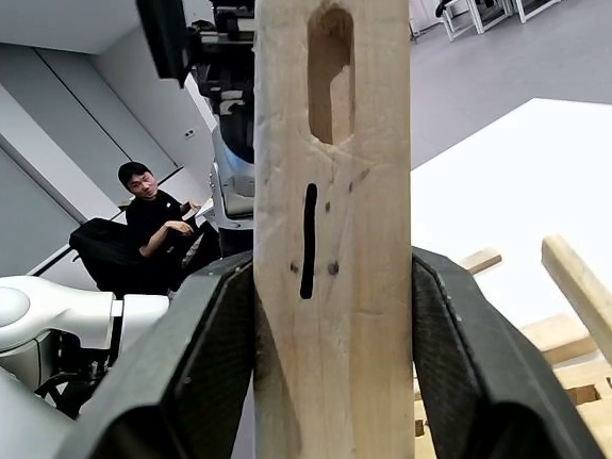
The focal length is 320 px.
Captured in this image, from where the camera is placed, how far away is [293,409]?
3.18 inches

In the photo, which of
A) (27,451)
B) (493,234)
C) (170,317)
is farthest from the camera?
(493,234)

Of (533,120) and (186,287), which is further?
(533,120)

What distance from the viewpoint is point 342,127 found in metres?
0.084

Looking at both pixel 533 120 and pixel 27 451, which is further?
pixel 533 120

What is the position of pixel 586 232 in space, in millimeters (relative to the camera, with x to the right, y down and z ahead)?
(335, 4, 367)

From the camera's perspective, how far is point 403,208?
8.0 cm

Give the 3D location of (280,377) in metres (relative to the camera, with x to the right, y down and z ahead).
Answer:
(-0.006, 0.038, 0.081)

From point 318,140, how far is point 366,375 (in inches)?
2.41

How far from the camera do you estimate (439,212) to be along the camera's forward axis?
0.587 meters

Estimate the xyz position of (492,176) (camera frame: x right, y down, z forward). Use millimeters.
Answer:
(344, -98, 583)

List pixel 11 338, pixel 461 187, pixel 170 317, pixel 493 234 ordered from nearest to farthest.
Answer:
pixel 170 317 → pixel 11 338 → pixel 493 234 → pixel 461 187

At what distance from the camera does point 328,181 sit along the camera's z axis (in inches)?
3.19

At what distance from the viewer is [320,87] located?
3.39 inches

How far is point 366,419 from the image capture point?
0.079 m

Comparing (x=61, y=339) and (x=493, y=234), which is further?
(x=493, y=234)

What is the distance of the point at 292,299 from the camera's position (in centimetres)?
8.1

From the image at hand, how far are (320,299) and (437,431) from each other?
3.8 centimetres

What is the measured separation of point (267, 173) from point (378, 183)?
0.028 metres

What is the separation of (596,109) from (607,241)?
1.206 feet

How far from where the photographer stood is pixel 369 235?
80 mm

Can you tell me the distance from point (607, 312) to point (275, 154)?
0.158 m

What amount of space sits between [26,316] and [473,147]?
2.598ft
